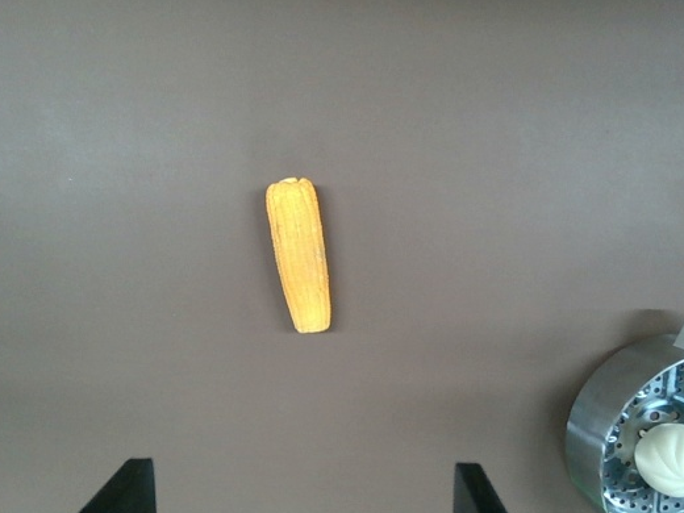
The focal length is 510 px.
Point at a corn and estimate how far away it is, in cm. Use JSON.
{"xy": [291, 197], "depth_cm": 48.5}
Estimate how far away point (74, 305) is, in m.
0.536
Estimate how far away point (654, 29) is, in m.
0.518
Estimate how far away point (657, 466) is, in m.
0.545
